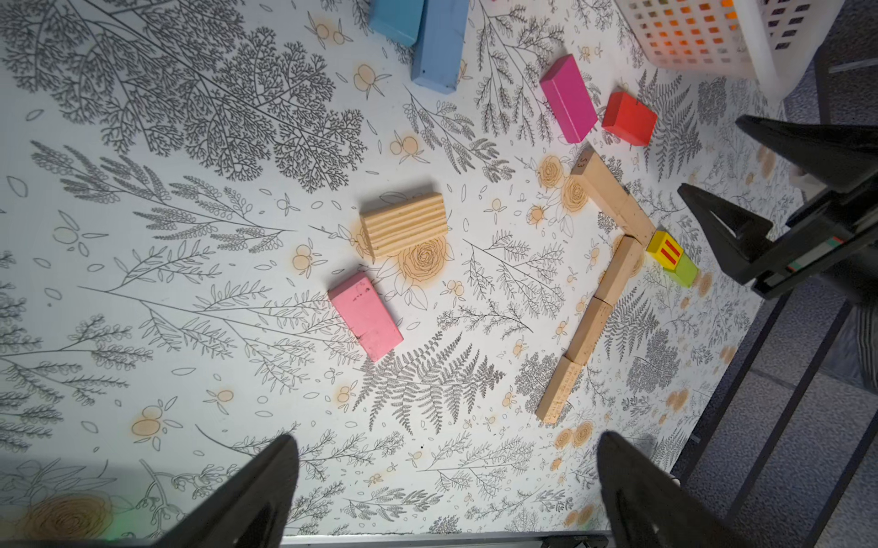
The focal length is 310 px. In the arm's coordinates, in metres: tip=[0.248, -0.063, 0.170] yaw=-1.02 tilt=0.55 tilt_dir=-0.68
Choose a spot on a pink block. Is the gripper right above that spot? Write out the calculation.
Pink block: at (355, 299)
Where the gripper would land: (341, 296)
Gap right in the picture ≈ 0.009 m
Gap up in the picture ≈ -0.003 m
Picture right, in the arm's axes = (cos(yaw), sin(yaw)) = (cos(-1.02), sin(-1.02)) = (0.523, -0.852)
Picture up, in the arm's axes = (-sin(yaw), cos(yaw)) = (0.852, 0.523)
Move = gap right × picture right + gap up × picture up = 0.009 × (0.523, -0.852) + (-0.003) × (0.852, 0.523) = (0.002, -0.009) m
Goal = tip + move = (0.248, -0.063) + (0.002, -0.009) = (0.250, -0.072) m
Length of the move = √(0.002² + (-0.009)²) = 0.009 m
Lined up (within 0.02 m)? 0.009 < 0.02, so yes
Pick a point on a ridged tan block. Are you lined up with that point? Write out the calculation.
Ridged tan block: at (400, 225)
Where the gripper would land: (341, 296)
Gap right in the picture ≈ 0.044 m
Gap up in the picture ≈ 0.043 m
Picture right, in the arm's axes = (cos(yaw), sin(yaw)) = (cos(-1.02), sin(-1.02)) = (0.523, -0.852)
Picture up, in the arm's axes = (-sin(yaw), cos(yaw)) = (0.852, 0.523)
Move = gap right × picture right + gap up × picture up = 0.044 × (0.523, -0.852) + 0.043 × (0.852, 0.523) = (0.060, -0.015) m
Goal = tip + move = (0.248, -0.063) + (0.060, -0.015) = (0.308, -0.078) m
Length of the move = √(0.060² + (-0.015)²) = 0.062 m
Lined up (within 0.02 m)? 0.062 ≥ 0.02, so no
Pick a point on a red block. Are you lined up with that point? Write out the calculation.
Red block: at (629, 118)
Where the gripper would land: (341, 296)
Gap right in the picture ≈ 0.275 m
Gap up in the picture ≈ 0.121 m
Picture right, in the arm's axes = (cos(yaw), sin(yaw)) = (cos(-1.02), sin(-1.02)) = (0.523, -0.852)
Picture up, in the arm's axes = (-sin(yaw), cos(yaw)) = (0.852, 0.523)
Move = gap right × picture right + gap up × picture up = 0.275 × (0.523, -0.852) + 0.121 × (0.852, 0.523) = (0.247, -0.171) m
Goal = tip + move = (0.248, -0.063) + (0.247, -0.171) = (0.495, -0.234) m
Length of the move = √(0.247² + (-0.171)²) = 0.300 m
Lined up (within 0.02 m)? 0.300 ≥ 0.02, so no
